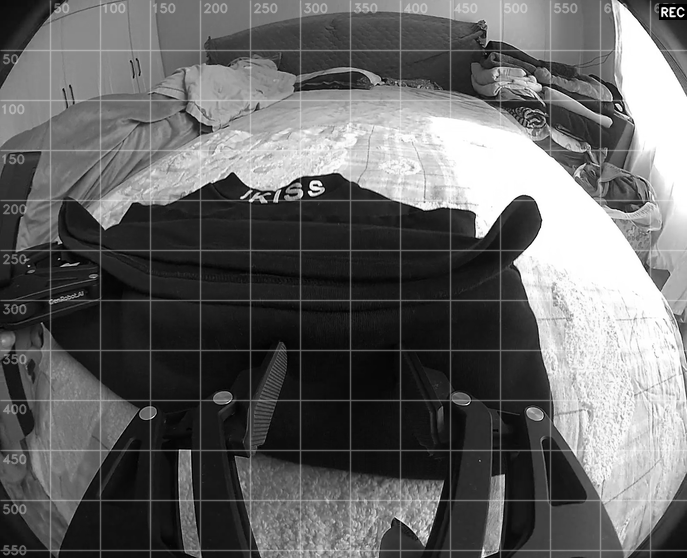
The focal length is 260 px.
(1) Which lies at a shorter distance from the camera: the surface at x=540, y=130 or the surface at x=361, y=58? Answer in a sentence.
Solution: Weighing the surface at x=540, y=130 against the surface at x=361, y=58 for camera distance, the nearer is the surface at x=540, y=130.
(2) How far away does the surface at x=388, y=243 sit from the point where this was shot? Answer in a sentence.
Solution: Along the camera's viewing axis, the surface at x=388, y=243 is 14.5 centimeters out.
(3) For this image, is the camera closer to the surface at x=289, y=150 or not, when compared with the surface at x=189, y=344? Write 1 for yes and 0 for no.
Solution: 0
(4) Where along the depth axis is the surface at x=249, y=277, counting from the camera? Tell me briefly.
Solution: The scene depth at the surface at x=249, y=277 is 13.7 centimeters.
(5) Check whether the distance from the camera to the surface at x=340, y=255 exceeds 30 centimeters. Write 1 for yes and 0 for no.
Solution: 0
